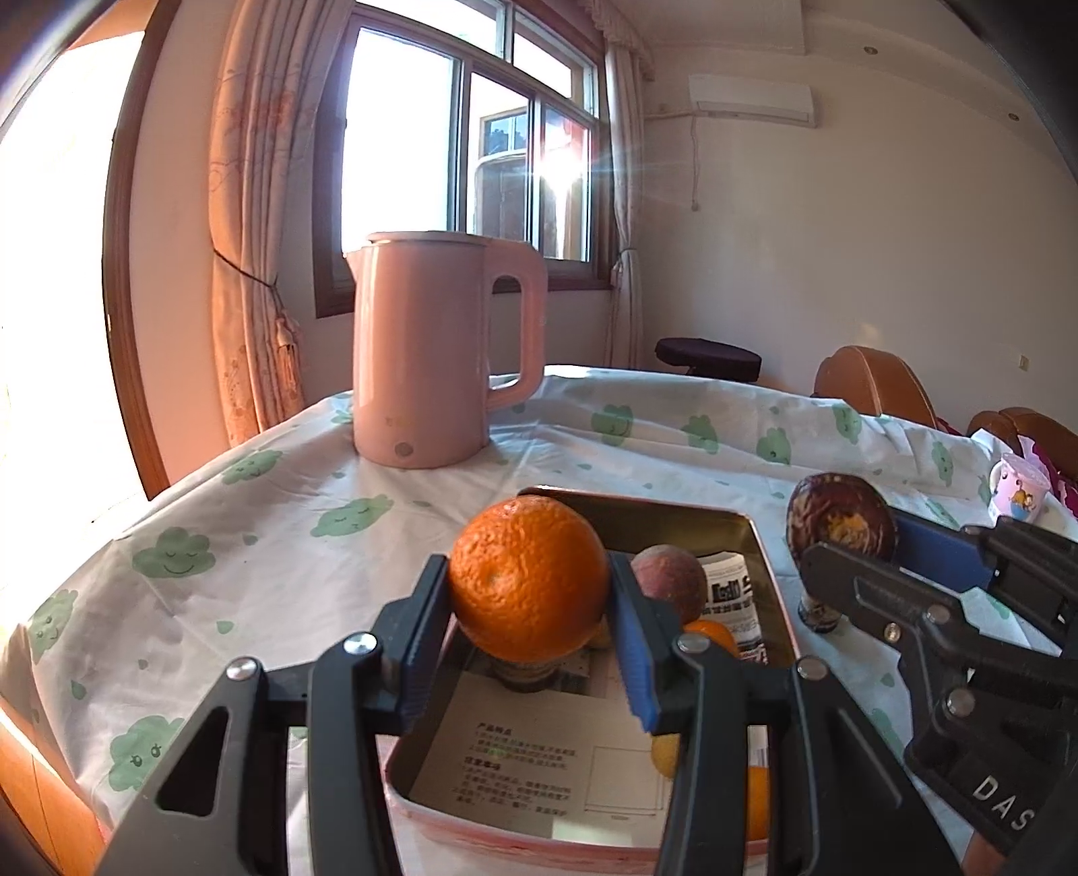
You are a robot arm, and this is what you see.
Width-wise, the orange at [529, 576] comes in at 4.2 centimeters.
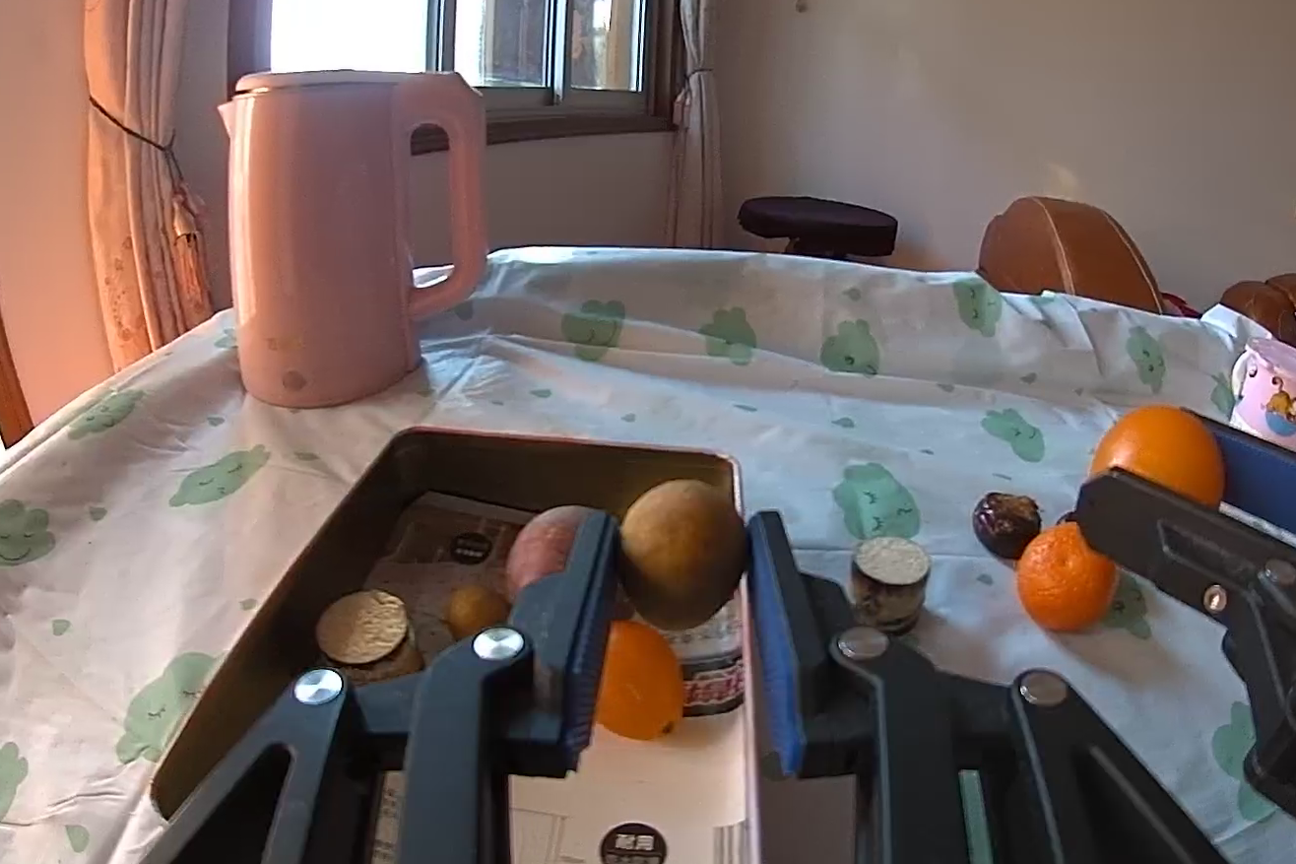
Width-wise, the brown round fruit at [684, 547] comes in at 2.3 centimeters.
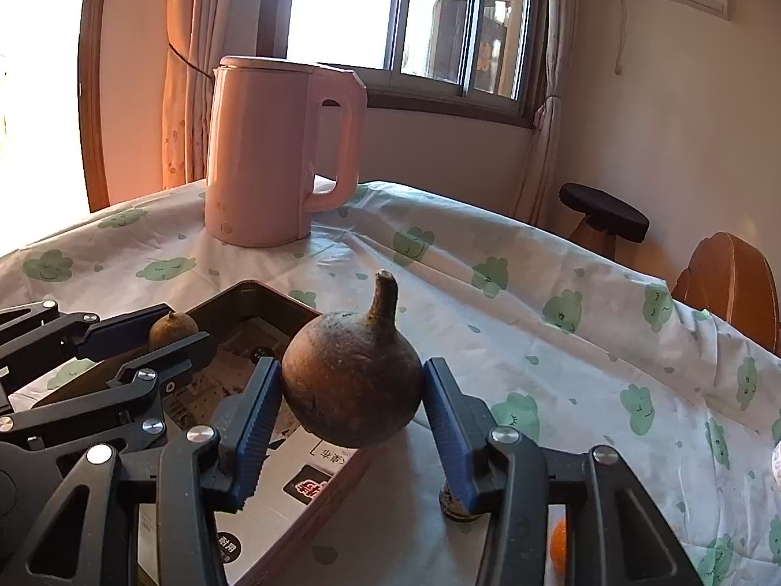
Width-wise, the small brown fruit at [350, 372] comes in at 4.2 centimeters.
